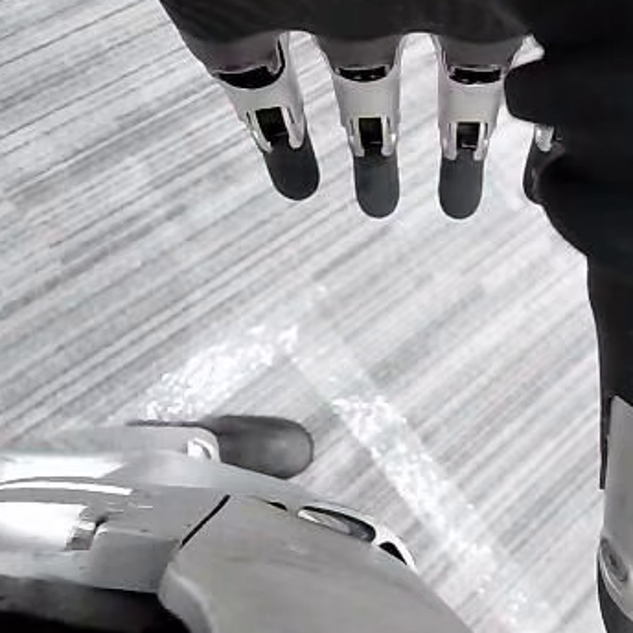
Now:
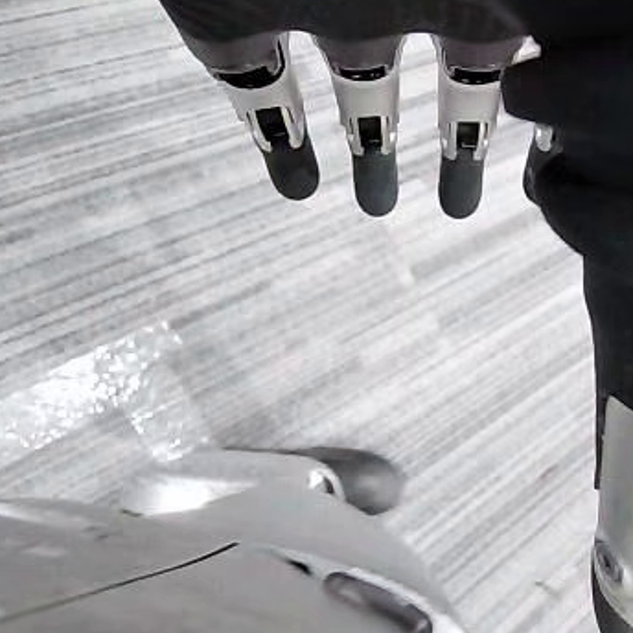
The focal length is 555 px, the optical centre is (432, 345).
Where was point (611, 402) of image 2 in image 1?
on the gripper
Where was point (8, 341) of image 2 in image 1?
[185, 307]
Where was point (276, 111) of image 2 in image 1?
on the gripper
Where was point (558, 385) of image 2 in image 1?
out of view
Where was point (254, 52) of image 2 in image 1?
on the gripper
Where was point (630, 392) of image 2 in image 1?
on the gripper
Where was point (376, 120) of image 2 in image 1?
on the gripper
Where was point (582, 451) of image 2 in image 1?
out of view
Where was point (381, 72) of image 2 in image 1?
on the gripper
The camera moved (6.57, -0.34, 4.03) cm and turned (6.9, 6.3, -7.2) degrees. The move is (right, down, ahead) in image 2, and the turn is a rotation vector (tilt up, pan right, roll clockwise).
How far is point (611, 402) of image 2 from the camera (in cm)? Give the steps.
Match in image 1: it moves with the camera, so can't triangulate
Estimated depth ≈ 8.2 cm
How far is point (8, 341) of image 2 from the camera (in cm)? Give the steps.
Match in image 1: (185, 307)
Lens distortion: small
Corrected for the turn = (185, 307) rotated by (-6.9, -6.3, 7.2) degrees = (112, 337)
Shift in x = 112 − 8 = 104 px
Pixels from centre = 112 − 432 = -320 px
Depth = (focal length × move right − pixels from centre × move ahead) / shift = (555 × 6.57 − (-320) × 4.03) / 104 = (3646.35 − (-1289.6)) / 104 = 4935.95 / 104 = 47.5 cm
